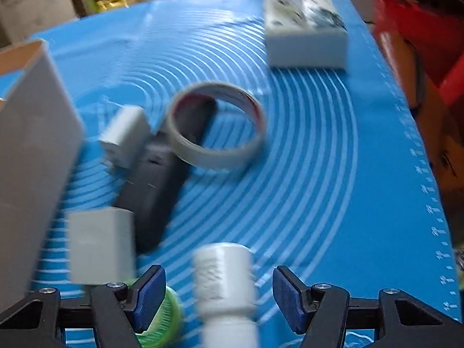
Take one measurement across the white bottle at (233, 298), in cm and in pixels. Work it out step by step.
Real span ≈ 3.5 cm
Opposite edges: (195, 300), (256, 297)
Span in pixels = √((256 − 195)² + (300 − 297)²) = 61 px
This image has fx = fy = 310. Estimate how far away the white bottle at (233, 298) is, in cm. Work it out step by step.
Depth = focal length × real span / span in pixels = 310 × 3.5 / 61 = 17.8 cm
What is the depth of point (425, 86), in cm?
50.2
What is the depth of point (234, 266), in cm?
17.9
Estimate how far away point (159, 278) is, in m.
0.12
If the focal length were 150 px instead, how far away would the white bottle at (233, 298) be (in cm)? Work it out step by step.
Depth = focal length × real span / span in pixels = 150 × 3.5 / 61 = 8.6 cm
